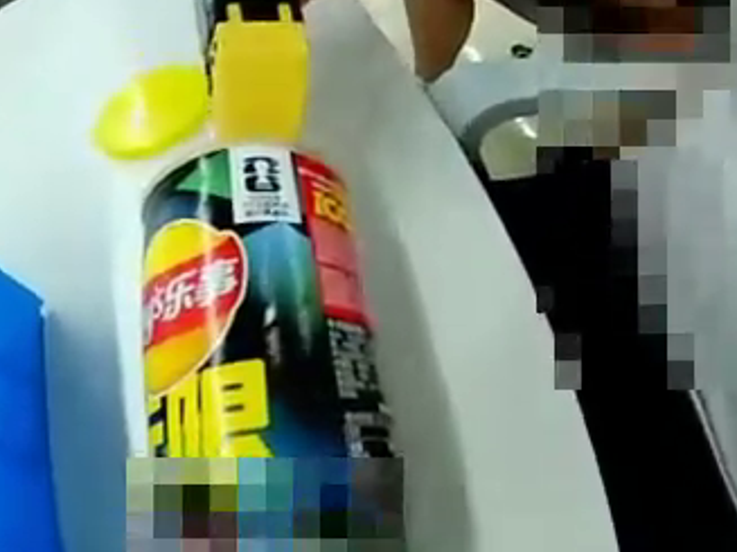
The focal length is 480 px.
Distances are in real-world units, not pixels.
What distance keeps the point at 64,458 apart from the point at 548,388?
185 millimetres

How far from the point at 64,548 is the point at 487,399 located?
0.551 ft

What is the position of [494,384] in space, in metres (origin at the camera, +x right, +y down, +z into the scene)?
(0.044, 0.035, 0.156)

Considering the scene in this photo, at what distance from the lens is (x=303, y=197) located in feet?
0.39

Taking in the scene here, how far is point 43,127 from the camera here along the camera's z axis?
244mm

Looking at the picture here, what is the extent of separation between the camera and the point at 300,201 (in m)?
0.12

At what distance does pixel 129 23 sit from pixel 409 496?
0.36 meters

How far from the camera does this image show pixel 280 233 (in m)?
0.11

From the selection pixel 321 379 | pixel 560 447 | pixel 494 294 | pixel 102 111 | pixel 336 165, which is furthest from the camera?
pixel 102 111

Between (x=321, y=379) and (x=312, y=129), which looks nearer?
(x=321, y=379)

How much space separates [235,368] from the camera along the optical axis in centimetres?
9.1

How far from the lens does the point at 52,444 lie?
0.491 ft

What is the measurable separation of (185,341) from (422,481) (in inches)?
3.54

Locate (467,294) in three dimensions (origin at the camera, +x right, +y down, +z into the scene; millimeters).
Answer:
(36, 6, 172)

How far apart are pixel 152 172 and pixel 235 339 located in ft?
0.50

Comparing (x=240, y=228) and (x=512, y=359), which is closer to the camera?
(x=240, y=228)

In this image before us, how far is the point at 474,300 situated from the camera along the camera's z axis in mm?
170

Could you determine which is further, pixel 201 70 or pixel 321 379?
pixel 201 70

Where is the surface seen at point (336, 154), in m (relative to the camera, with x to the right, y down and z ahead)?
(-0.013, -0.054, 0.205)

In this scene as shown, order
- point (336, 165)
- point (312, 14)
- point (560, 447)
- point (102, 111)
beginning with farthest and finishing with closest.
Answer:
1. point (312, 14)
2. point (102, 111)
3. point (336, 165)
4. point (560, 447)

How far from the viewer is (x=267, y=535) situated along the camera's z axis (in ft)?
0.25

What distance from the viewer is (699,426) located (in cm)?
18.6

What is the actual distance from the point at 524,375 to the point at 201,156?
12.3 cm
